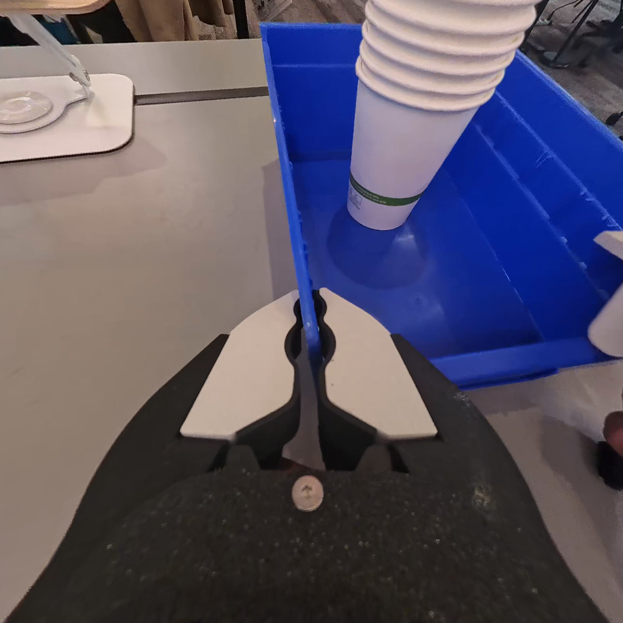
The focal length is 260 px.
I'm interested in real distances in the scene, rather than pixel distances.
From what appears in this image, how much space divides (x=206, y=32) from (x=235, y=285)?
2955 millimetres

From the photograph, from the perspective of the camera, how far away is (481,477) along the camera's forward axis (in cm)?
5.5

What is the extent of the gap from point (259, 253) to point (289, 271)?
3.3cm

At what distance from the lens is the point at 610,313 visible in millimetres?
146

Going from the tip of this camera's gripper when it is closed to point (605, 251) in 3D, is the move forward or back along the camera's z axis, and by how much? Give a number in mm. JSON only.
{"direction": "forward", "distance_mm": 25}

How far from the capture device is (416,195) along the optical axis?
219mm

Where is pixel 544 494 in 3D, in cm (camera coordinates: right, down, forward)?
(14.6, 11.5, 16.4)

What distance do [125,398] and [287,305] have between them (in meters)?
0.14

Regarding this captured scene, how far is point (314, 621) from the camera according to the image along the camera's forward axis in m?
0.04

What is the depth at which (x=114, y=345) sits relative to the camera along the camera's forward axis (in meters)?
0.19

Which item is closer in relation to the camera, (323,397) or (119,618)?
(119,618)

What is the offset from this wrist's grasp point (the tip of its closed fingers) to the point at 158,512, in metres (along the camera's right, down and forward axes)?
(-0.026, 0.045, -0.097)

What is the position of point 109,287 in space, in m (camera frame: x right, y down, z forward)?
(-0.164, -0.020, 0.213)

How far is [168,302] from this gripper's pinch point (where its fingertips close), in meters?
0.13

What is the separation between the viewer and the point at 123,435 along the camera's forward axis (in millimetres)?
62

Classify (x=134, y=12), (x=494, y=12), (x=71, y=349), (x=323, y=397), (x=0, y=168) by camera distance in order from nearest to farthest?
(x=323, y=397), (x=494, y=12), (x=71, y=349), (x=0, y=168), (x=134, y=12)

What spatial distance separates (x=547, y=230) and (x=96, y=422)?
1.135ft

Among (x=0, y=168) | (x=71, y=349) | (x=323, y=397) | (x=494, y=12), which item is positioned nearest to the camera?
(x=323, y=397)

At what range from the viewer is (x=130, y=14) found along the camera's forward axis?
1.05 metres

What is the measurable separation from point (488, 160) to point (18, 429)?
0.41 m

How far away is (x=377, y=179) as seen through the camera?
8.03 inches

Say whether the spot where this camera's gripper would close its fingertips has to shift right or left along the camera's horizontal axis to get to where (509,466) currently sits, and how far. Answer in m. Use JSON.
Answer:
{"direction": "right", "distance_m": 0.044}

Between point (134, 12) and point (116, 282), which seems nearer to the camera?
point (116, 282)

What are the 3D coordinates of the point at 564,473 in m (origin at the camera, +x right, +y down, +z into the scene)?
(0.165, 0.106, 0.170)

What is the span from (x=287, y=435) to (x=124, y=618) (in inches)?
1.70

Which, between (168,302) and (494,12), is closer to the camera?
(494,12)

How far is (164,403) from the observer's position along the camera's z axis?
0.231 feet
